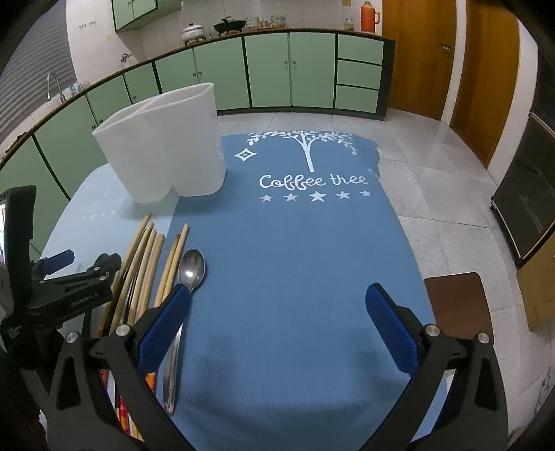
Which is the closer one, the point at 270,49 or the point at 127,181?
the point at 127,181

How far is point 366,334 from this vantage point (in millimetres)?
139

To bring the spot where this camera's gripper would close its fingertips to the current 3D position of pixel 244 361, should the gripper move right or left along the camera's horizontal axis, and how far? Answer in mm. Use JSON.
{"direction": "left", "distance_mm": 26}

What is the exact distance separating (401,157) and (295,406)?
1.473m

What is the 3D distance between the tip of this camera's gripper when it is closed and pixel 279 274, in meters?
0.049

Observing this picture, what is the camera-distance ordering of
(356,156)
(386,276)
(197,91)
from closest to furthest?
(386,276)
(197,91)
(356,156)

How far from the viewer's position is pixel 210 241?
0.669 ft

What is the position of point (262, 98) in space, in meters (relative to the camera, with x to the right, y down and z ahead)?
(-0.137, -1.134, 1.623)

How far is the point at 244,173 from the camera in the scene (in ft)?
0.886

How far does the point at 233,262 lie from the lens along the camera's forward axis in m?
0.188

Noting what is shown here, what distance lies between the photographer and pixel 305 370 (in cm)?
12.6

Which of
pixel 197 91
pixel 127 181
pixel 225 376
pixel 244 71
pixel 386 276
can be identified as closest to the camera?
pixel 225 376

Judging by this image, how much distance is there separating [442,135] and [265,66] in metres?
1.785

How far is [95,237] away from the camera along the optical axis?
0.719 ft

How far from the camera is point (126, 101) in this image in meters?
1.210

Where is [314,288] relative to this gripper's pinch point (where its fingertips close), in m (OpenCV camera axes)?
(0.029, 0.014, 0.039)

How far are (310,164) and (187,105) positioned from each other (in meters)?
0.174

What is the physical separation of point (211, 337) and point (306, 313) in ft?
0.255

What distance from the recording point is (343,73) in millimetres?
1318

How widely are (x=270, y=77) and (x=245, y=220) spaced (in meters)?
1.756

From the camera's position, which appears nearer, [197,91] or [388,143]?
[197,91]

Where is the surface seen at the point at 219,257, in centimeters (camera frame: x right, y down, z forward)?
(-5.5, 2.9, 19.2)

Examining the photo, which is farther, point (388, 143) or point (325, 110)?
point (325, 110)

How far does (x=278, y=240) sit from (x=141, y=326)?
149mm

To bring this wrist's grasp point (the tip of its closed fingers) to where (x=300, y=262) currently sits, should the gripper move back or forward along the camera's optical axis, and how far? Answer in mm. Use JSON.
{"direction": "forward", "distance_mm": 55}

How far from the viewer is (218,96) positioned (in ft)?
5.396

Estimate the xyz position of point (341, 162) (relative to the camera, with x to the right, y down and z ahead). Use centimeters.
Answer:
(8.7, -8.8, 27.4)
